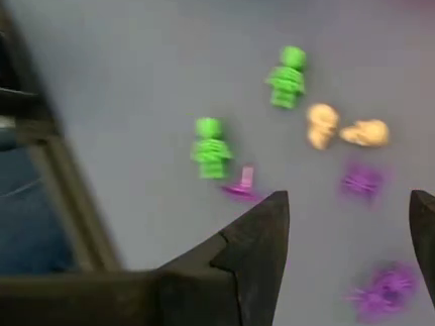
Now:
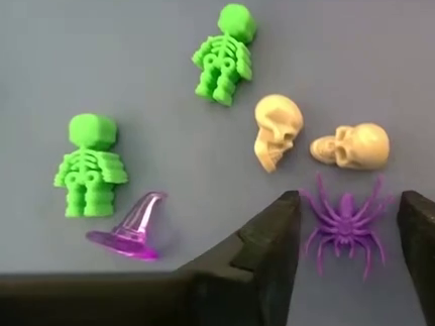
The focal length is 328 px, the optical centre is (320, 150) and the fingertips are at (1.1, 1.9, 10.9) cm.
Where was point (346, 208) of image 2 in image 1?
[361, 170]
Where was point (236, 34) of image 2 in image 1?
[295, 67]
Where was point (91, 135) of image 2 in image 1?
[211, 131]
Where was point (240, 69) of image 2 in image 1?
[299, 88]
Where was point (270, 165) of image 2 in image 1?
[321, 146]
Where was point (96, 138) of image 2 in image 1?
[213, 132]
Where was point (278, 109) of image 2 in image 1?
[324, 113]
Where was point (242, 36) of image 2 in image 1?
[299, 68]
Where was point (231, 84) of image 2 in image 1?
[294, 97]
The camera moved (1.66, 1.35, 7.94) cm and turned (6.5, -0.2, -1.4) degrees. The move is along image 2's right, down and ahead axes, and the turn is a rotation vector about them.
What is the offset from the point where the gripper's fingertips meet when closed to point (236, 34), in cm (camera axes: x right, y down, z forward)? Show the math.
Match in image 1: (295, 67)
Lens distortion: small
Corrected for the turn = (295, 67) rotated by (-6.5, 0.2, 1.4) degrees = (298, 105)
Parallax in y = 105 - 34 = 71 px
Pixels from centre = 105 - 150 = -45 px
Depth = (focal length * move down - pixels from centre * move ahead) / parallax = (328 * 1.35 - (-45) * 7.94) / 71 = (442.8 - (-357.3)) / 71 = 800.1 / 71 = 11.3 cm
Right of the camera = (x - centre x) * depth / focal length = (236 - 320) * 11.3 / 328 = -2.9 cm
Down from the camera = (y - centre y) * depth / focal length = (34 - 150) * 11.3 / 328 = -4.0 cm
Offset = (right, down, depth) - fingertips = (-2.9, -4.0, 11.3) - (1.1, 1.9, 10.9) = (-4.0, -5.9, 0.4) cm
Would the fingertips close on that exact spot? no
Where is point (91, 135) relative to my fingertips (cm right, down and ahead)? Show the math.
Match in image 1: (211, 131)
Lens distortion: small
Corrected for the turn = (211, 131) rotated by (-6.5, 0.2, 1.4) degrees = (212, 166)
Parallax in x = 212 - 91 = 121 px
Pixels from centre = 212 - 320 = -108 px
Depth = (focal length * move right - pixels from centre * move ahead) / parallax = (328 * 1.66 - (-108) * 7.94) / 121 = (544.48 - (-857.52)) / 121 = 1402 / 121 = 11.6 cm
Right of the camera = (x - centre x) * depth / focal length = (91 - 320) * 11.6 / 328 = -8.1 cm
Down from the camera = (y - centre y) * depth / focal length = (135 - 150) * 11.6 / 328 = -0.5 cm
Offset = (right, down, depth) - fingertips = (-8.1, -0.5, 11.6) - (1.1, 1.9, 10.9) = (-9.2, -2.4, 0.7) cm
Would the fingertips close on that exact spot? no
